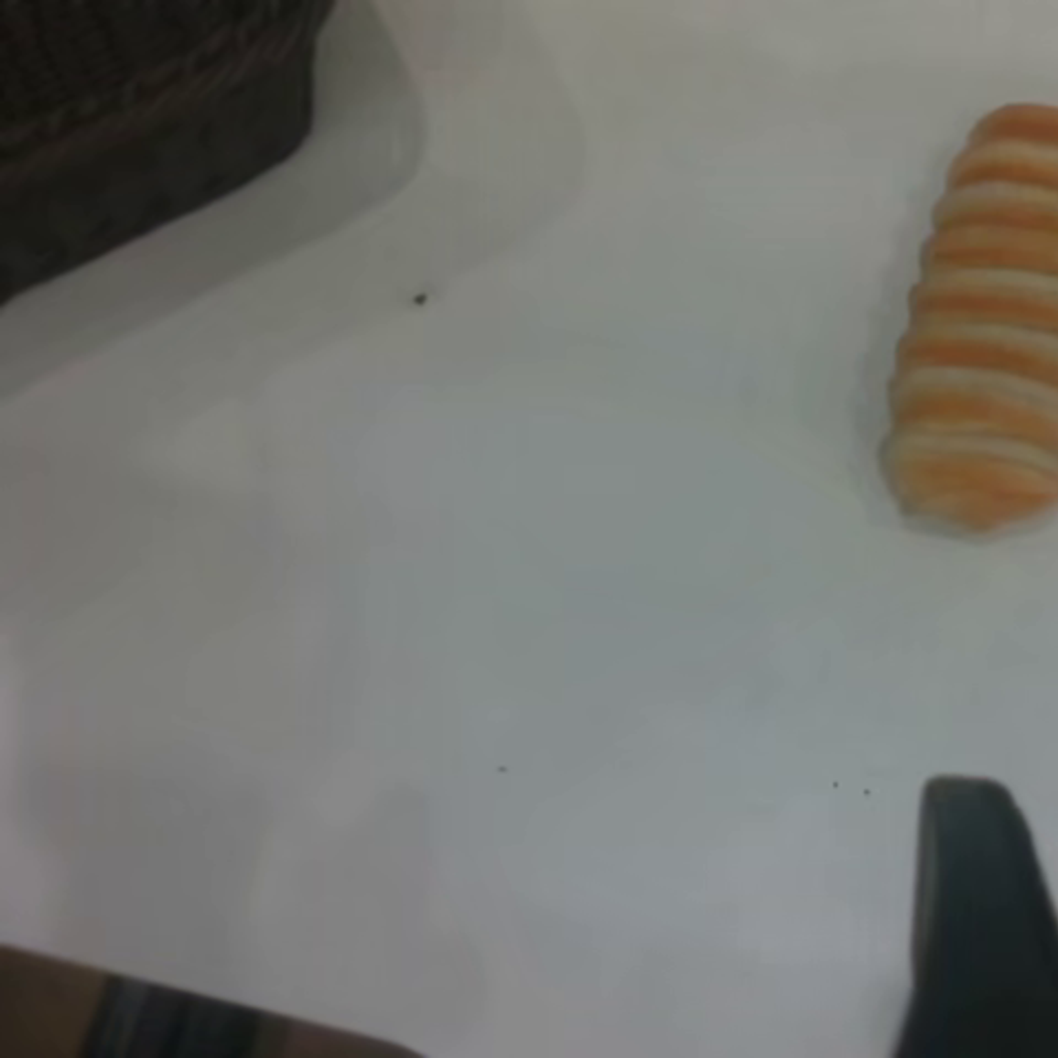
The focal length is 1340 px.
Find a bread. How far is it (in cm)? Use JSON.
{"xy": [1010, 309], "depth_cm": 41.2}
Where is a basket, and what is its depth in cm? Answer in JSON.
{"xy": [133, 109], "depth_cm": 43.2}
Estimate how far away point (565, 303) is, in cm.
47.4
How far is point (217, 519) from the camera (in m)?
0.46
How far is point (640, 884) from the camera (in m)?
0.41
